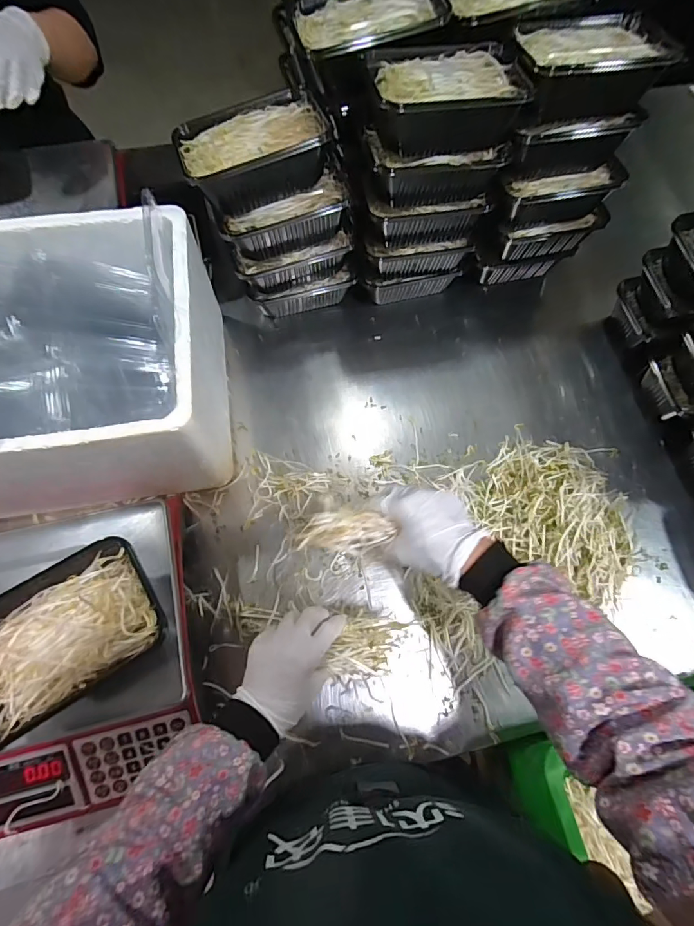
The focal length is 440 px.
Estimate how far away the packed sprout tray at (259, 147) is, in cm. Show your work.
Endpoints: (187, 177), (326, 128)
Actual size ≈ 18.3 cm
Size in pixels = √((326 − 187)² + (177 − 128)²) = 147 px
Depth = focal length × actual size / size in pixels = 440 × 18.3 / 147 = 54.8 cm
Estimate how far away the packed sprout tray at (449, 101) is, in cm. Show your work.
Endpoints: (367, 96), (530, 96)
Actual size ≈ 19.1 cm
Size in pixels = 530 − 367 = 163 px
Depth = focal length × actual size / size in pixels = 440 × 19.1 / 163 = 51.6 cm
